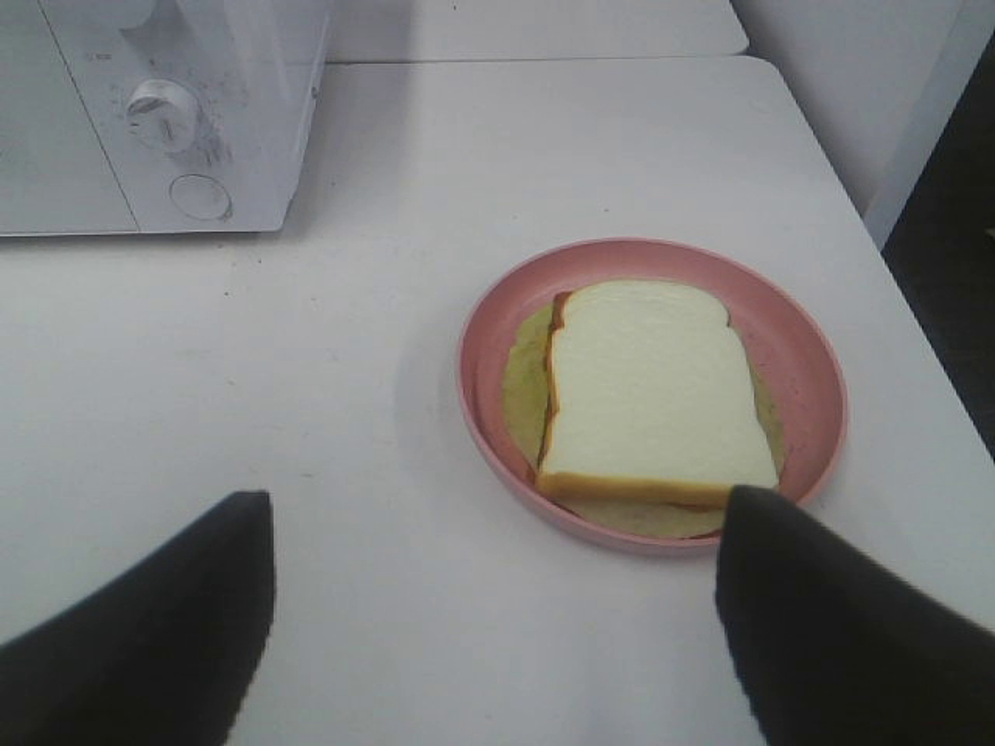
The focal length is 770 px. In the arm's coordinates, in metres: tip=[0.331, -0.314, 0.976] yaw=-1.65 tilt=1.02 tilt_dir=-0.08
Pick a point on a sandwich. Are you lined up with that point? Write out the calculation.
Sandwich: at (663, 398)
Where the gripper would land if lowered straight down: below the picture
Offset right in the picture ≈ 0.088 m
Offset up in the picture ≈ 0.161 m
Picture right, in the arm's axes = (cos(yaw), sin(yaw)) = (cos(-1.65), sin(-1.65)) = (-0.079, -0.997)
Picture up, in the arm's axes = (-sin(yaw), cos(yaw)) = (0.997, -0.079)
Move = offset right · picture right + offset up · picture up = 0.088 · (-0.079, -0.997) + 0.161 · (0.997, -0.079) = (0.154, -0.100) m
New position = tip + move = (0.331, -0.314) + (0.154, -0.100) = (0.485, -0.414) m
Length of the move = √(0.154² + (-0.100)²) = 0.184 m
Lined up (within 0.02 m)? 0.184 ≥ 0.02, so no
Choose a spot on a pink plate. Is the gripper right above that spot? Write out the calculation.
Pink plate: at (802, 334)
Where the gripper would land if lowered straight down: below the picture
Offset right in the picture ≈ 0.182 m
Offset up in the picture ≈ 0.224 m
Picture right, in the arm's axes = (cos(yaw), sin(yaw)) = (cos(-1.65), sin(-1.65)) = (-0.079, -0.997)
Picture up, in the arm's axes = (-sin(yaw), cos(yaw)) = (0.997, -0.079)
Move = offset right · picture right + offset up · picture up = 0.182 · (-0.079, -0.997) + 0.224 · (0.997, -0.079) = (0.209, -0.199) m
New position = tip + move = (0.331, -0.314) + (0.209, -0.199) = (0.540, -0.513) m
Length of the move = √(0.209² + (-0.199)²) = 0.289 m
Lined up (within 0.02 m)? 0.289 ≥ 0.02, so no
